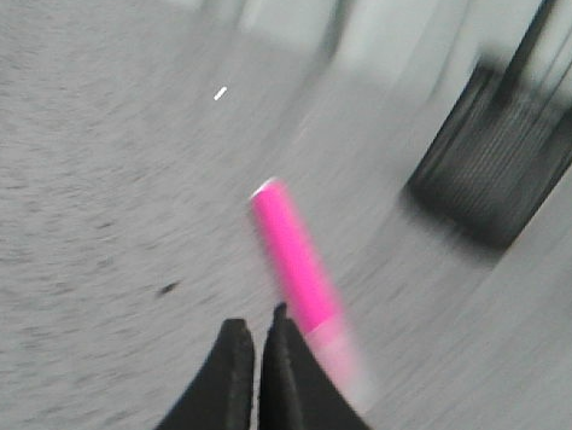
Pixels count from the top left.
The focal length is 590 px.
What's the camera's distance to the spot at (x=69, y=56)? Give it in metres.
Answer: about 0.376 metres
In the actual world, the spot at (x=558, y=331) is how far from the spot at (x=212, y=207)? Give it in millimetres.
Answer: about 207 millimetres
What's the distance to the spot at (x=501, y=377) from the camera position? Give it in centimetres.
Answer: about 28.3 centimetres
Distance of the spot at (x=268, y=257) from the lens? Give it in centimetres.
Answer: about 28.0 centimetres
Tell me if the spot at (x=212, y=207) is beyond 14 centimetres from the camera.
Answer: yep
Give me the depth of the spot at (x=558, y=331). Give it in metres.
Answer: about 0.346 metres
